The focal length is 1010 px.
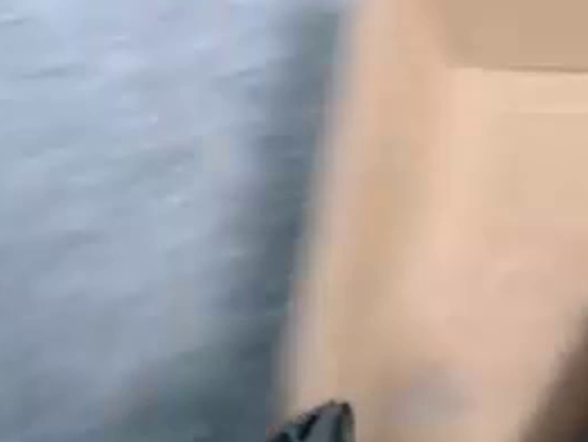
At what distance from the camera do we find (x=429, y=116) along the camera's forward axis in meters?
0.210

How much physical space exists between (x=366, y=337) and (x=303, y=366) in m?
0.023

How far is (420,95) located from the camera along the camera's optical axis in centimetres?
20.3

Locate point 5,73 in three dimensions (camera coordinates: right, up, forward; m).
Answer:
(-0.070, 0.036, 0.266)

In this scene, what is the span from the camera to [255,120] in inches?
9.51

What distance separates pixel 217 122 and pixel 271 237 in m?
0.034

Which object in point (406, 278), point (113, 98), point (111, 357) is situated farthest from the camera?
point (113, 98)

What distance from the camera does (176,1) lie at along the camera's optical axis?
26.3 cm

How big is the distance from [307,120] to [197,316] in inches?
2.06

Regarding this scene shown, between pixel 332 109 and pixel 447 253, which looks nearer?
pixel 447 253

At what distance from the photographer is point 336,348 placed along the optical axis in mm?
162

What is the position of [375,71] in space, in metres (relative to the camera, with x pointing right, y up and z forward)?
(0.014, 0.026, 0.177)

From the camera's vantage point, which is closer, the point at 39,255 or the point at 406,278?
the point at 406,278

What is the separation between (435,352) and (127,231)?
77mm

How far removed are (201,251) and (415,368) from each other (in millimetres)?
57

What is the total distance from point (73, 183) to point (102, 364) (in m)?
0.046

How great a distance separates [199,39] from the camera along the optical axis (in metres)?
0.256

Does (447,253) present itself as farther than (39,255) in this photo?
No

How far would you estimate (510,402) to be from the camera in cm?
19.6

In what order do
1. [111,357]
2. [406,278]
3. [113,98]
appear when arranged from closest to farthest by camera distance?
1. [406,278]
2. [111,357]
3. [113,98]

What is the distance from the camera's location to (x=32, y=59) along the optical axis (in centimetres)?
26.5

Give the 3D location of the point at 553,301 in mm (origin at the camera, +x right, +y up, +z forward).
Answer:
(53, -16, 203)

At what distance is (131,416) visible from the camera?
216 millimetres
